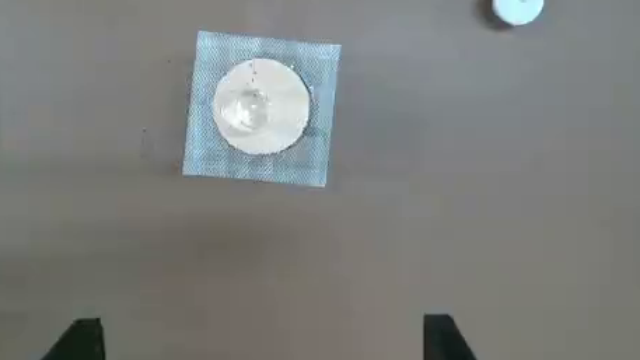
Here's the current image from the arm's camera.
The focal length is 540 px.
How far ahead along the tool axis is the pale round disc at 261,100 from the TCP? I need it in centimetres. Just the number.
32
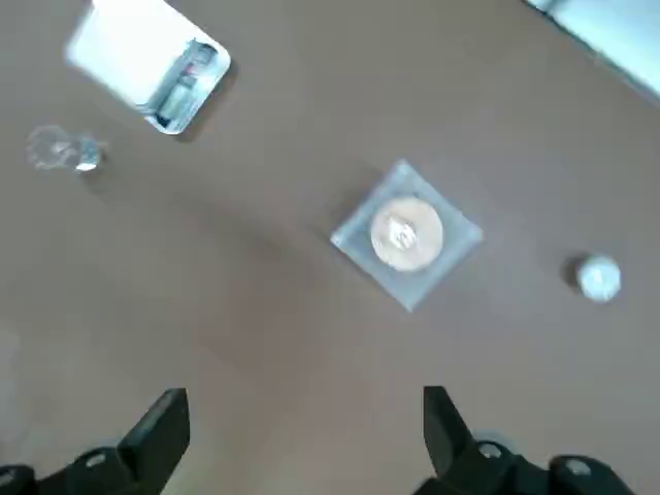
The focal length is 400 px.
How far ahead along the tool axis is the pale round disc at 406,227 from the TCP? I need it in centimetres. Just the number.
31
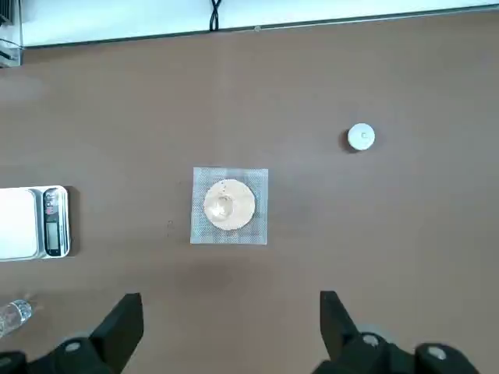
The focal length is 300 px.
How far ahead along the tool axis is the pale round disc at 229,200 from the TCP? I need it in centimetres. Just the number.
34
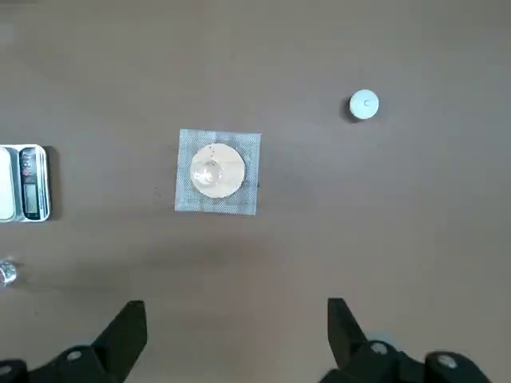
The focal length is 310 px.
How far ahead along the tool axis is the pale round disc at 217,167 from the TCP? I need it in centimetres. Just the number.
32
